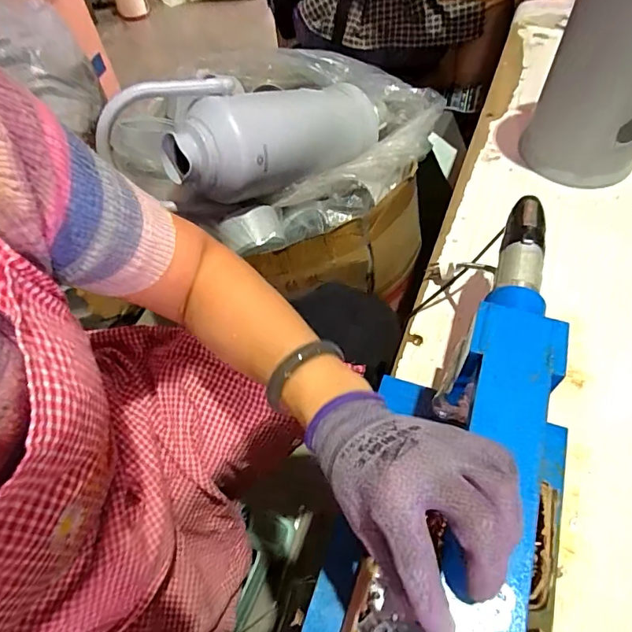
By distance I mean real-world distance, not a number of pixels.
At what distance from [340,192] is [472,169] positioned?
227 mm

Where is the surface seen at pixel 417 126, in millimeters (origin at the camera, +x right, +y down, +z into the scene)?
(200, -368, 928)

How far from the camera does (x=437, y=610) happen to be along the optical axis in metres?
0.229

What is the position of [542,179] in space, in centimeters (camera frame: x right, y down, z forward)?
(34.3, -20.5, 70.4)

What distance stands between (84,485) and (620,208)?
2.439 feet

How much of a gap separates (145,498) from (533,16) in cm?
115.5

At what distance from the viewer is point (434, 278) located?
0.599 m

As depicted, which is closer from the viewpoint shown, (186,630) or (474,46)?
(186,630)

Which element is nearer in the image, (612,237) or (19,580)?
(19,580)

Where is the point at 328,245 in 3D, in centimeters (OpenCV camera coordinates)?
(2.3, -12.0, 81.0)

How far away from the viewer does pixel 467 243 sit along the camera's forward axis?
24.92 inches

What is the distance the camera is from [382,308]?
517mm

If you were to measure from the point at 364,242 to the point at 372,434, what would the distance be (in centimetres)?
61.3

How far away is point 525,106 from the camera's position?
816 millimetres

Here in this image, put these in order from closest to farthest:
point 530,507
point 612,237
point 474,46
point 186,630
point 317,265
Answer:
1. point 530,507
2. point 186,630
3. point 612,237
4. point 317,265
5. point 474,46

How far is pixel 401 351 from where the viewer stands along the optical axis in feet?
1.796

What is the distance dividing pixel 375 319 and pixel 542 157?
428 mm

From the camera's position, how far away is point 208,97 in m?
0.727

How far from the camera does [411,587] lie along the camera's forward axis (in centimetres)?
23.0

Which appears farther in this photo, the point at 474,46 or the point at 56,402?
the point at 474,46

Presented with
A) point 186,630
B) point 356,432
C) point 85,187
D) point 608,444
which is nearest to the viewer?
point 356,432

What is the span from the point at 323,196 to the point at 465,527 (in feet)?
2.298

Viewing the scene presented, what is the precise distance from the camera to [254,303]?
1.266ft
